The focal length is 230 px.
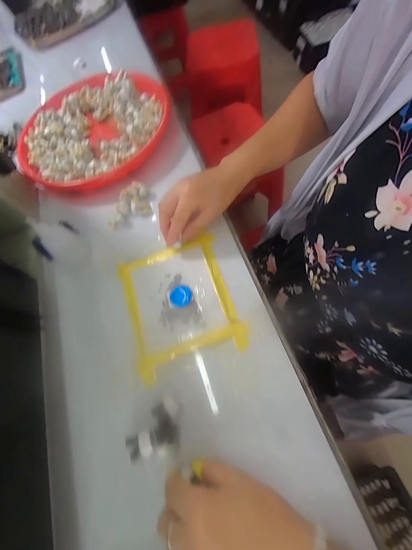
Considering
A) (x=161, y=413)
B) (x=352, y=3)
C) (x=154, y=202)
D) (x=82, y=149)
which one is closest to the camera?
(x=161, y=413)

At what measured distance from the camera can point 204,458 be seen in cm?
22.3

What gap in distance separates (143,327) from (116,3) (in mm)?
927

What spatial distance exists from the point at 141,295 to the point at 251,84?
118.5 centimetres

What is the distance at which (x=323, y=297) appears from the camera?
0.307m

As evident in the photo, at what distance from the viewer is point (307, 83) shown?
330 mm

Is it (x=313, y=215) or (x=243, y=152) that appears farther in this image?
(x=243, y=152)

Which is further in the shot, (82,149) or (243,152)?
(82,149)

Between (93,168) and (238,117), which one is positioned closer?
(93,168)

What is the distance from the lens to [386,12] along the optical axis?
0.166 meters

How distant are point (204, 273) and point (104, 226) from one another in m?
0.178

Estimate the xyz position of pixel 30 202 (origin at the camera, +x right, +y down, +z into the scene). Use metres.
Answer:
(-0.280, -0.116, 0.372)

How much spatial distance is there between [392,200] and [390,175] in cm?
2.1

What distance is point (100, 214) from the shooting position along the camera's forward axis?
36.6 cm

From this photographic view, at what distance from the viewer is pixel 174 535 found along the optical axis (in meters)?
0.174

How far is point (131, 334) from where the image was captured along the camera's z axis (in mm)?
315

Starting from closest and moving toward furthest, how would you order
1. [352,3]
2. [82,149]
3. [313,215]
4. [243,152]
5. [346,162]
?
1. [346,162]
2. [313,215]
3. [243,152]
4. [82,149]
5. [352,3]

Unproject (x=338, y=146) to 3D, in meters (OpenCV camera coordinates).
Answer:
(0.136, -0.132, 0.240)

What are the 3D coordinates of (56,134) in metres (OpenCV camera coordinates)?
(-0.291, -0.272, 0.454)

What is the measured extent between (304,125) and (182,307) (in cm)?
31.4

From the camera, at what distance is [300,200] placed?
335 millimetres

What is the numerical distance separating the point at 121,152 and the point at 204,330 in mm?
332

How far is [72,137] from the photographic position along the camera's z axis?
0.453 m
